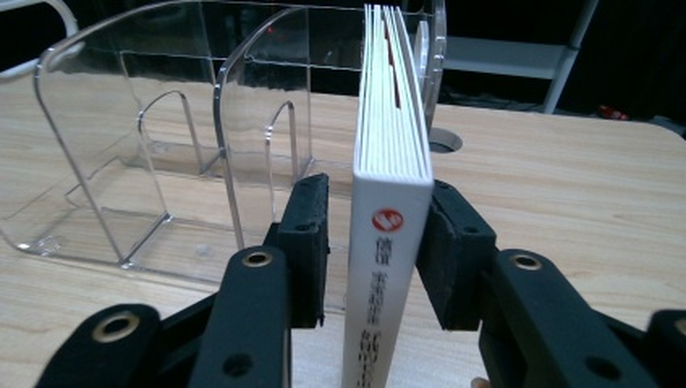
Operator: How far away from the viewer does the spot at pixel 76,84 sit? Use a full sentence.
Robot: The distance between the lens and the spot at pixel 76,84 is 16.1 cm.
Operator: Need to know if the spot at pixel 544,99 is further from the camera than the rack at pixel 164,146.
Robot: Yes.
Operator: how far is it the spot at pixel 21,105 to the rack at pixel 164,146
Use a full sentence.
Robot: From the spot at pixel 21,105 to the rack at pixel 164,146 it is 21.5 cm.
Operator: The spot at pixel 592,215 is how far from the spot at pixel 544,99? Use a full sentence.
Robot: The segment joining the spot at pixel 544,99 and the spot at pixel 592,215 has a length of 187.1 cm.
